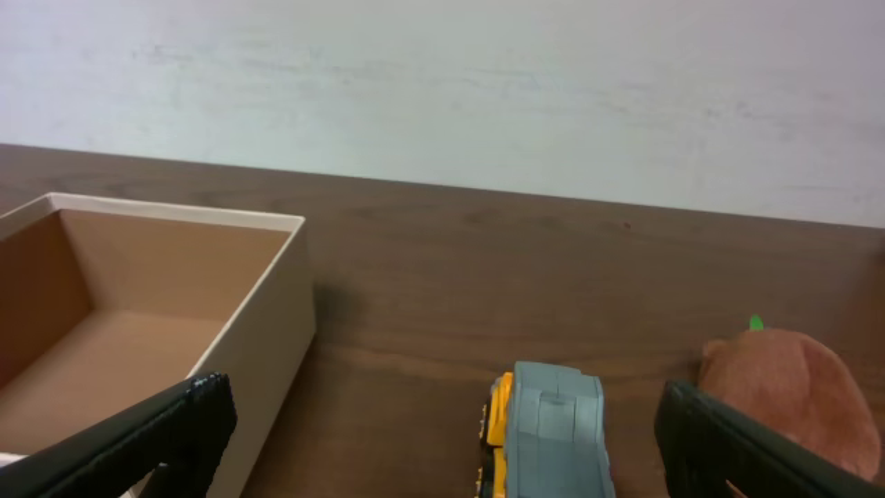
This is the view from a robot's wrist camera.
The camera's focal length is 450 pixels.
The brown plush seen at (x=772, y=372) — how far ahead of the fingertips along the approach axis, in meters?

Still 0.114 m.

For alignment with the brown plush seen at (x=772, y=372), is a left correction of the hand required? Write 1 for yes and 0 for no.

0

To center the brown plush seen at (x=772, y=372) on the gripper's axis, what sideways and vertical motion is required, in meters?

Move 0.174 m right and 0.085 m down.

